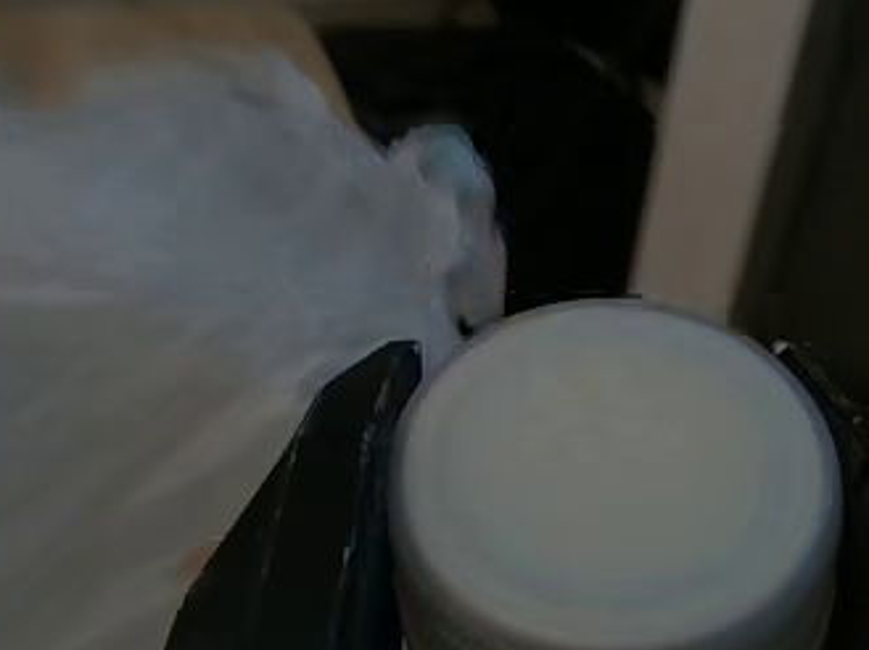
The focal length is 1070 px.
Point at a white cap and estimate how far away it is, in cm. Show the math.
Location: (616, 503)
Opposite edges: (394, 529), (838, 529)
Apparent span = 838 - 394 = 444 px
Physical span: about 3.3 cm
Distance from the camera = focal length * physical span / apparent span = 1070 * 3.3 / 444 = 8.0 cm
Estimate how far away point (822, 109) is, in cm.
111.4
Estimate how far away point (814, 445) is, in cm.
8.4
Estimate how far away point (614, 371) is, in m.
0.090
